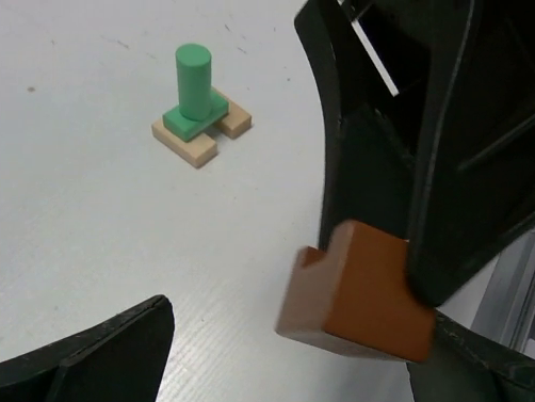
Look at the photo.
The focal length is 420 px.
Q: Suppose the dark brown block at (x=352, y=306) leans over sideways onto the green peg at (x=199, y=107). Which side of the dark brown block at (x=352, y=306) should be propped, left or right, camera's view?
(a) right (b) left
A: b
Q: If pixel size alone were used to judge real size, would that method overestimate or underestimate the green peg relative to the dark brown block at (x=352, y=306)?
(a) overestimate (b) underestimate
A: b
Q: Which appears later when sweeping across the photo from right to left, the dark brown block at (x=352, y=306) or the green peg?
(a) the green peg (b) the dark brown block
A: a
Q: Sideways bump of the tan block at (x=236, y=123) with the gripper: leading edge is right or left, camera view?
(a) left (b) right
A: a
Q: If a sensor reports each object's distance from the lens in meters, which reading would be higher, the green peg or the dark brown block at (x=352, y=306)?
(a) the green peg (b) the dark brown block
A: a
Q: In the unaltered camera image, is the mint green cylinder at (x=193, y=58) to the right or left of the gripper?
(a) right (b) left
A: b
